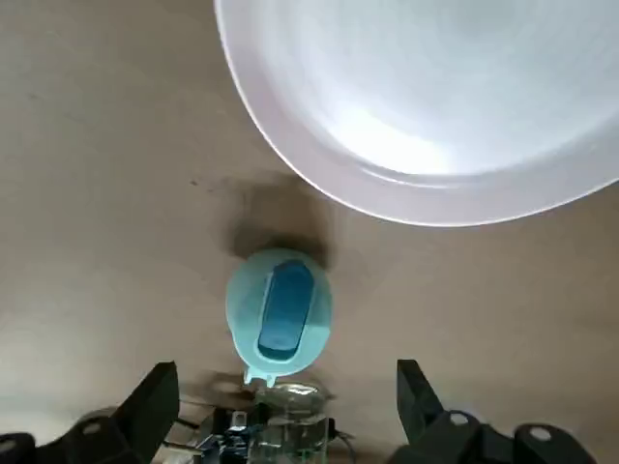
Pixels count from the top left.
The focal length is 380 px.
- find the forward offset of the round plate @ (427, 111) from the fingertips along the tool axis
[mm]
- around 21 mm
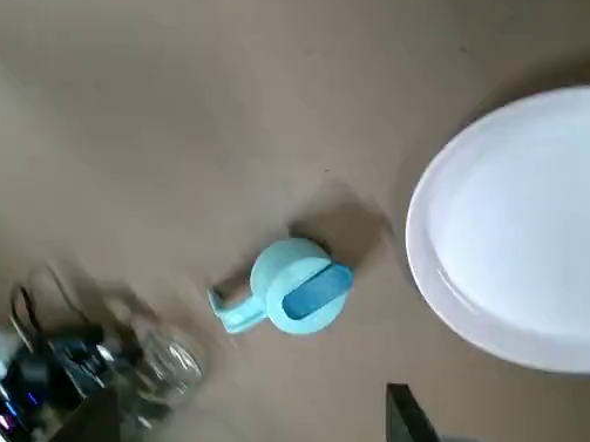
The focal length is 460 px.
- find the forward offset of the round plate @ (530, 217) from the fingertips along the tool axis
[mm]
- around 130 mm
